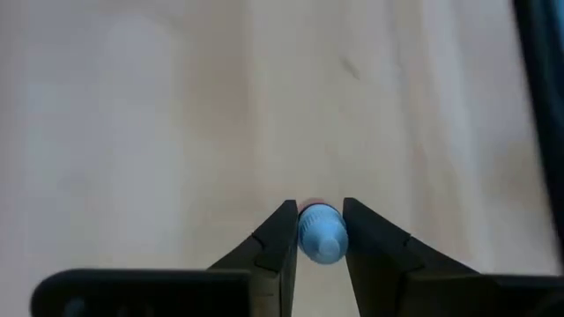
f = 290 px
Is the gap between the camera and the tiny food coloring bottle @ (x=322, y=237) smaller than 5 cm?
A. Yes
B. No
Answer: B.
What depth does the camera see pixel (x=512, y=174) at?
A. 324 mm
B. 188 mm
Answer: B.
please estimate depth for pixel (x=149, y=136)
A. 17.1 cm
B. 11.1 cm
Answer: A.
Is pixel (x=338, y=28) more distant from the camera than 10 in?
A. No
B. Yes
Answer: A.
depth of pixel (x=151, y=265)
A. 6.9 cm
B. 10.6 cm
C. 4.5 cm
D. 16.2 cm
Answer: D.
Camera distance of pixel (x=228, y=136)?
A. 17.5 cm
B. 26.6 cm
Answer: A.
